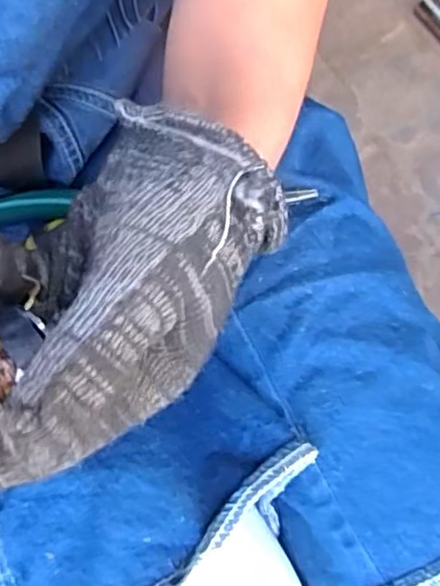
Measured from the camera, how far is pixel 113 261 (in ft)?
0.620

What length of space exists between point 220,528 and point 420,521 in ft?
0.254

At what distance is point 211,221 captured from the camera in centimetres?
20.0

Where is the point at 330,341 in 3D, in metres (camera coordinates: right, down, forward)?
(0.048, 0.021, 0.298)

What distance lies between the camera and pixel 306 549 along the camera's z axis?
285 mm

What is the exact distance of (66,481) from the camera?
0.260 meters

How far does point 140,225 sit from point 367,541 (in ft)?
0.521

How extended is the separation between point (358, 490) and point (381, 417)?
3.0 cm

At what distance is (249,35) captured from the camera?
24.1cm

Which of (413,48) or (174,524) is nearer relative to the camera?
(174,524)

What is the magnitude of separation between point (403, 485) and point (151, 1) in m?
0.279

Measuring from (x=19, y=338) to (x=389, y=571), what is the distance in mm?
167

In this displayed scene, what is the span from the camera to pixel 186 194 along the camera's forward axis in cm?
19.7

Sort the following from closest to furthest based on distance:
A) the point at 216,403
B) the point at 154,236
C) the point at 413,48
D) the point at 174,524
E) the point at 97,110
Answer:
the point at 154,236 → the point at 174,524 → the point at 216,403 → the point at 97,110 → the point at 413,48

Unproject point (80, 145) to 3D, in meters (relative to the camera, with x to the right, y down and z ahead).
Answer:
(-0.077, -0.082, 0.351)

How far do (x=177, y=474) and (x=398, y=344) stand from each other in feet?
0.373

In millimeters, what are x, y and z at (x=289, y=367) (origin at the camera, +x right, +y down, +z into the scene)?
(30, 32, 301)

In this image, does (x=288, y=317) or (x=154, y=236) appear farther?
(x=288, y=317)

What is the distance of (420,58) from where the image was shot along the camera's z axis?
30.97 inches

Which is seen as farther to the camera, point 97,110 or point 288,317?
point 97,110

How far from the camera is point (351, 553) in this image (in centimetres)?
26.9

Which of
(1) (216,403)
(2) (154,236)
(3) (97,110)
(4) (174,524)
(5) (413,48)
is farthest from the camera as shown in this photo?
(5) (413,48)

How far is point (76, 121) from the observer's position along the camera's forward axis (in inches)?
13.56
